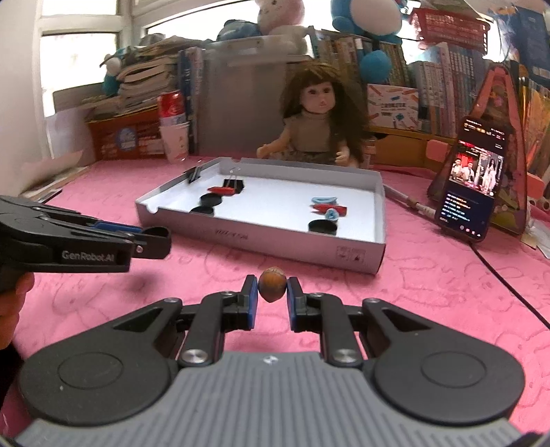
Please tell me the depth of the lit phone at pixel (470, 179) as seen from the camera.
approx. 26.9 cm

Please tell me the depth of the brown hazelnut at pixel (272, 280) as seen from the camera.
approx. 13.7 cm

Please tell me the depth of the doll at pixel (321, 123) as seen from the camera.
approx. 47.2 cm

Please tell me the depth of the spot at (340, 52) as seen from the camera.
approx. 51.2 cm

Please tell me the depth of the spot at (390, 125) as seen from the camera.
approx. 50.5 cm

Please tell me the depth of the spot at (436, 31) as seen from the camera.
approx. 38.8 cm

